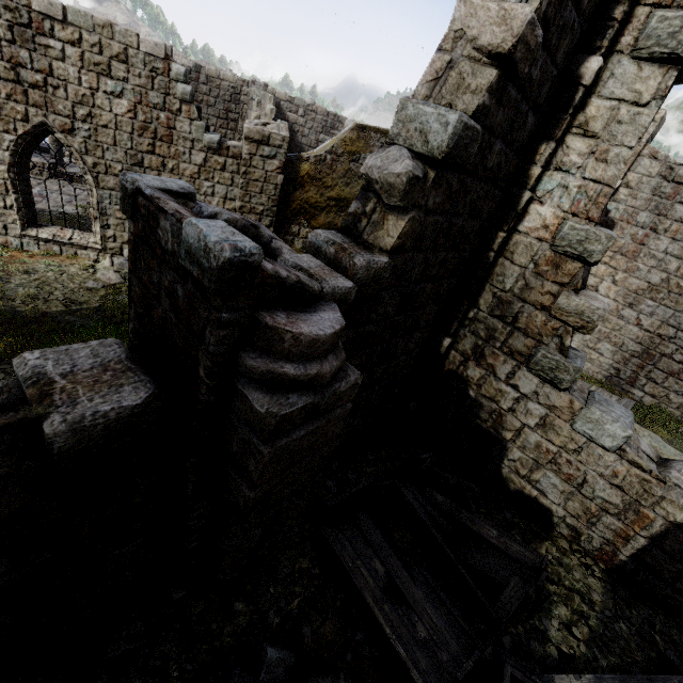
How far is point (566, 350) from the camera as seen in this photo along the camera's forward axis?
549 cm

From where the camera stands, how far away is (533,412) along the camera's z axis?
6004 mm

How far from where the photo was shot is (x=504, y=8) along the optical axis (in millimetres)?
3137

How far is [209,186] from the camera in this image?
11070 mm

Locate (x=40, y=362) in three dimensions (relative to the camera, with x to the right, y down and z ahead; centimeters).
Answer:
(-197, 14, 223)

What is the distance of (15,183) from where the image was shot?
9.80 meters

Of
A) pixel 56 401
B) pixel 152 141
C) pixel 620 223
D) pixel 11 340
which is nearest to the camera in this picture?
pixel 56 401

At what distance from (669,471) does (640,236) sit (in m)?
9.87

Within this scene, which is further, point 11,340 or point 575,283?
point 11,340

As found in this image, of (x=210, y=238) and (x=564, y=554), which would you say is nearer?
(x=210, y=238)

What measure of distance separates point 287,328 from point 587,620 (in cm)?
629

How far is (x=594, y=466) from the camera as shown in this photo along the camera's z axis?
18.2ft

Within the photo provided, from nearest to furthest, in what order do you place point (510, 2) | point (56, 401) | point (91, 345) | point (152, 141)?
1. point (56, 401)
2. point (91, 345)
3. point (510, 2)
4. point (152, 141)

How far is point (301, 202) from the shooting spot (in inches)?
474

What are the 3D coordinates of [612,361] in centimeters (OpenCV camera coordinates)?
(1002, 73, 1265)

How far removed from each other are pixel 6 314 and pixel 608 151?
38.2 ft

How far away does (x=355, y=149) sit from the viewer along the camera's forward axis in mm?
11562

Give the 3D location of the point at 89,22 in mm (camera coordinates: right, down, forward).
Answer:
(-6242, -7878, 8445)

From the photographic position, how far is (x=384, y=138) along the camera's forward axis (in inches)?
459

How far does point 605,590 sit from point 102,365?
25.0 feet

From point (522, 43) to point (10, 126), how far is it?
40.8ft

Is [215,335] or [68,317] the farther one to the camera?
[68,317]

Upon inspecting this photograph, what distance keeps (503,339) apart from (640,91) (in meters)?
3.74
